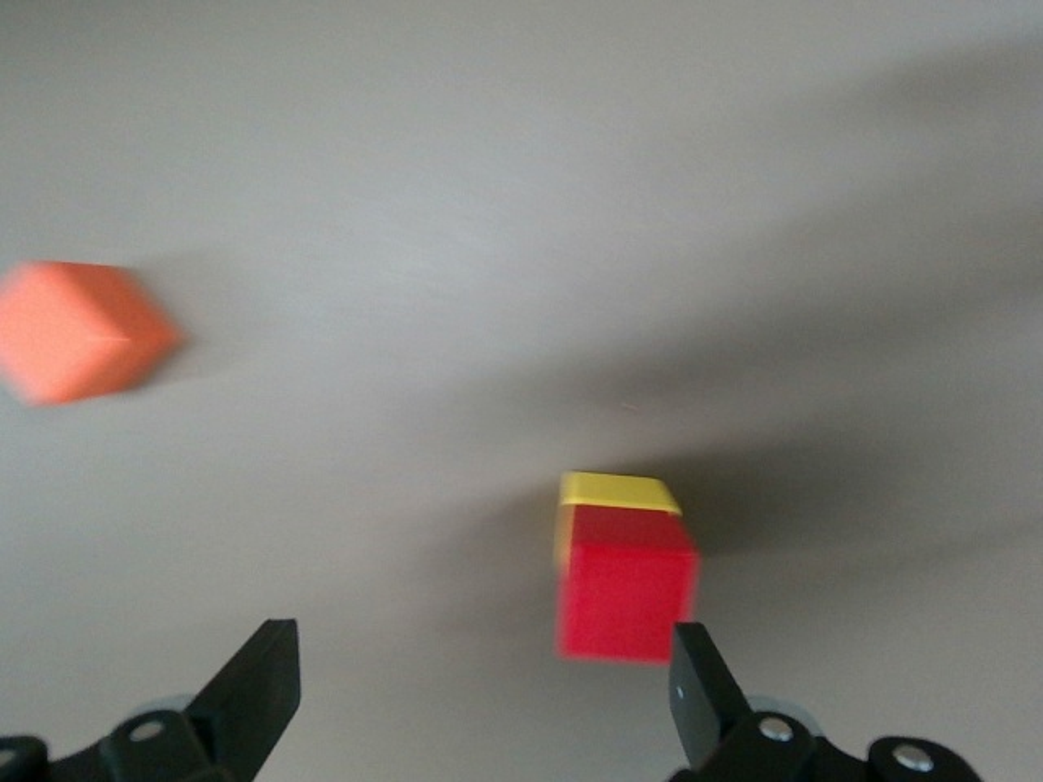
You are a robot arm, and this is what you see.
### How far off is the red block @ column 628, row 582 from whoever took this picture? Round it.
It's about 23 cm away.

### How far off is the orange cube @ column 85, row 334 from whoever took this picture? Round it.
It's about 28 cm away.

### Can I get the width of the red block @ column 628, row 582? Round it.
Approximately 5 cm.

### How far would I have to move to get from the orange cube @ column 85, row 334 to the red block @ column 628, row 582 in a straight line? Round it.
26 cm or so.

